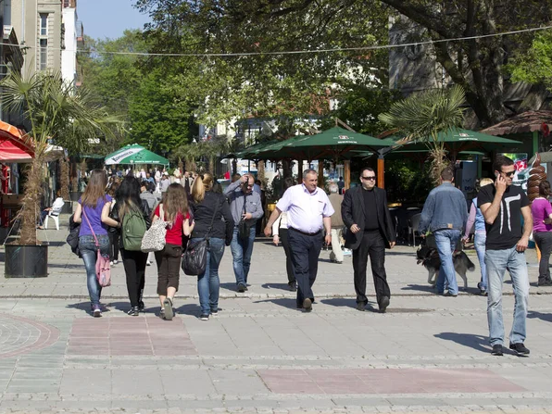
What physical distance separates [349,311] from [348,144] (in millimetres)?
11453

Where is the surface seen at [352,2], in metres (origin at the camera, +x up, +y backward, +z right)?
(6.04, -29.23, 2.26)

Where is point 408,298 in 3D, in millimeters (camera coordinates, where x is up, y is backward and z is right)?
(-1265, -13664, 1834)

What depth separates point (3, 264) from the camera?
1791cm

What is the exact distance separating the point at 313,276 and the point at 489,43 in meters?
16.4

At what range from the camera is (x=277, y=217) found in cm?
1254

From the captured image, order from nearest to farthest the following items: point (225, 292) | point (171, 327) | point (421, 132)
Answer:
point (171, 327) < point (225, 292) < point (421, 132)

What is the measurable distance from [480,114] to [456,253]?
14086mm

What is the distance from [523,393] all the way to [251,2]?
21.5 metres

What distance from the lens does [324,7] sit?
1193 inches

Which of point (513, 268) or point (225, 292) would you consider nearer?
point (513, 268)

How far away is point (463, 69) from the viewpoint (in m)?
31.1

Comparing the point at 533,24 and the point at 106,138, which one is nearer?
the point at 106,138

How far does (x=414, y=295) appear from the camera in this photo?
13.9 metres

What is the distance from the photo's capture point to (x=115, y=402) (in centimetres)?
691

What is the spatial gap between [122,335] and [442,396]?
385cm

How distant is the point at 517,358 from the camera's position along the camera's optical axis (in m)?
8.98

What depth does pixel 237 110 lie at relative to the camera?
44875mm

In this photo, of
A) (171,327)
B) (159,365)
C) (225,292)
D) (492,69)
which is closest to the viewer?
(159,365)

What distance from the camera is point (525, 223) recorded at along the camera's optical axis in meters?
9.03

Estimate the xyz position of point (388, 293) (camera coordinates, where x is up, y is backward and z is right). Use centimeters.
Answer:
(-104, -1196, 136)

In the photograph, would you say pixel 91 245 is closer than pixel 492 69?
Yes

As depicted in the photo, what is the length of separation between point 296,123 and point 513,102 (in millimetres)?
15067
